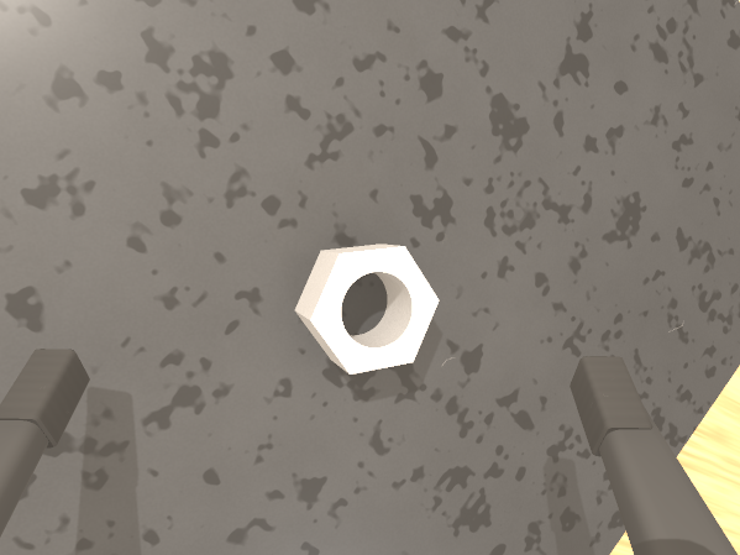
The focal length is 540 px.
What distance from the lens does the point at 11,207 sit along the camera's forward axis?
125 millimetres

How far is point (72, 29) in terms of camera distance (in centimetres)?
12.6

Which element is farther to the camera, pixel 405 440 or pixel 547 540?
pixel 547 540

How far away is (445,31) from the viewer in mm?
161

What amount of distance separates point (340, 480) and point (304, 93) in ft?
0.369

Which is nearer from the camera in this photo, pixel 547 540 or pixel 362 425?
pixel 362 425

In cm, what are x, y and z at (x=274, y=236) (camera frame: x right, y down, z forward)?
(-2.6, -1.1, 14.8)

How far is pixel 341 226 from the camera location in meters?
0.155

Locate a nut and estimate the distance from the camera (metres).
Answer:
(395, 320), 0.154 metres

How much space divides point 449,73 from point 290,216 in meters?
0.065

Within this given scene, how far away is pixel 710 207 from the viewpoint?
0.209 metres

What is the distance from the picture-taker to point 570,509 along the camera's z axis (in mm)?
197

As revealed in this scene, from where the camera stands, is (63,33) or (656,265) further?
(656,265)

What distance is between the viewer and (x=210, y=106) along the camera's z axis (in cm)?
13.9

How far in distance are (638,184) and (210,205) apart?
148 millimetres

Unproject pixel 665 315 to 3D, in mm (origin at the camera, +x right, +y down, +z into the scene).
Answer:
(112, 15, 205)

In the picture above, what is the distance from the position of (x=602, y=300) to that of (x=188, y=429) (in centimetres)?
14.4

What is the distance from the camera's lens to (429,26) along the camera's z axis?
159 millimetres
